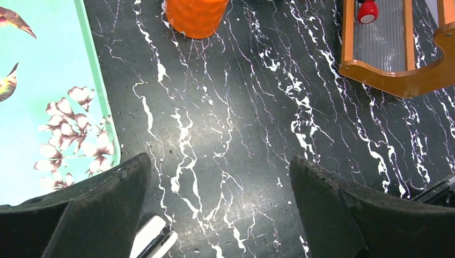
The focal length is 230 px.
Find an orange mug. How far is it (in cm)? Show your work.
Pixel: (195, 15)
Edges: (168, 19), (221, 19)
Apparent size = 221 - 168 = 53 px
Physical size ≈ 8.0 cm
Depth = focal length * physical size / apparent size = 230 * 8.0 / 53 = 34.7 cm
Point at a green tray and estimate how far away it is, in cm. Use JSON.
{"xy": [59, 146], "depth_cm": 27.4}
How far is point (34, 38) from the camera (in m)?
0.289
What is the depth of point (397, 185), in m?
0.439
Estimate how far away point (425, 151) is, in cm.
48.4
